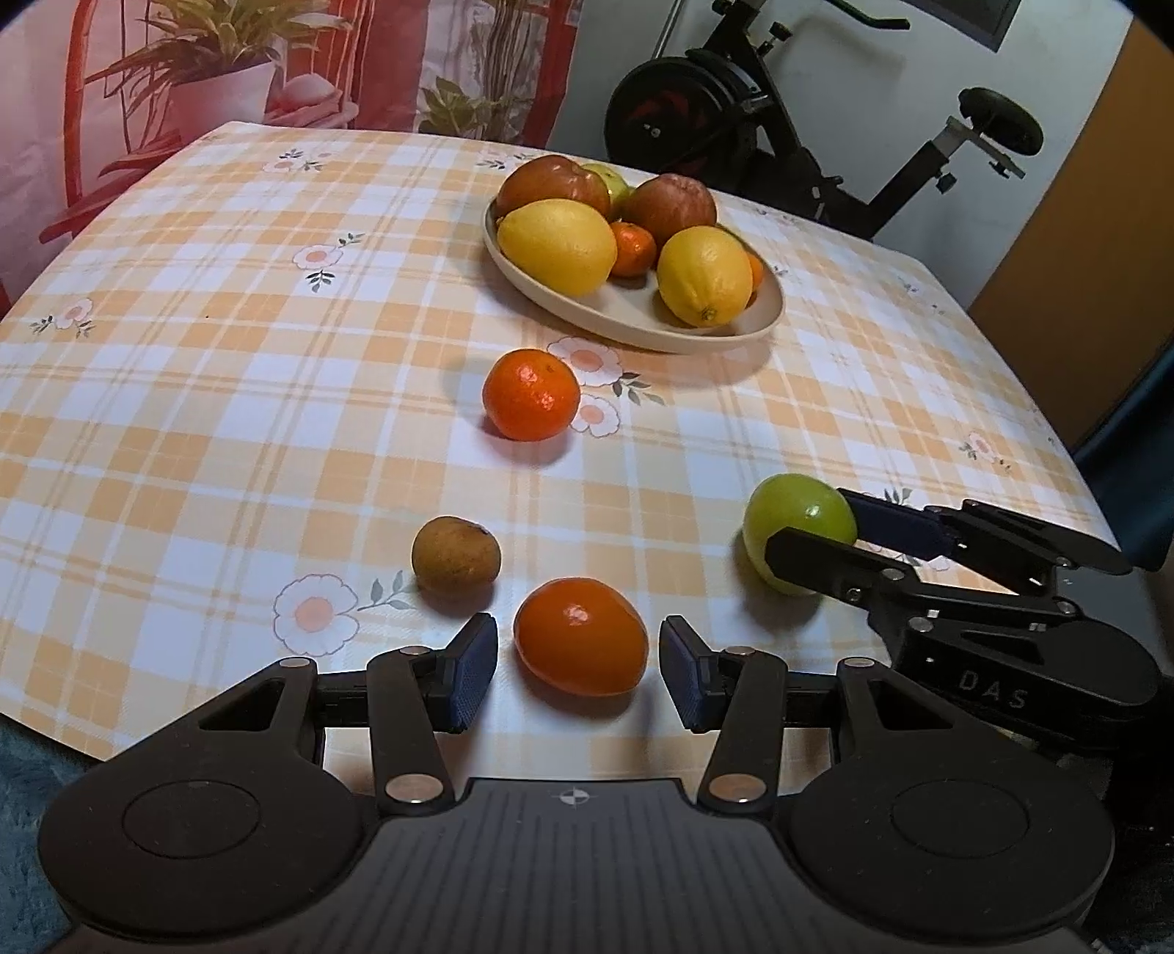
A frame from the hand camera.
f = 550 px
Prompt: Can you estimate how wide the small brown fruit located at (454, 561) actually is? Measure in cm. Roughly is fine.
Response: 3cm

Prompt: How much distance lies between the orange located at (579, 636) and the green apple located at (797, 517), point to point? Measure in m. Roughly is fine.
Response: 0.09m

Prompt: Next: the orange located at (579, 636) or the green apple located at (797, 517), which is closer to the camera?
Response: The orange

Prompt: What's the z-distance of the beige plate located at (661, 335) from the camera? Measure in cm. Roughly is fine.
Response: 26cm

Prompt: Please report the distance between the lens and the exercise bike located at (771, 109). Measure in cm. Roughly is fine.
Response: 102cm

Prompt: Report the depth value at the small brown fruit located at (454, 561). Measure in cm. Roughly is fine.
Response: 17cm

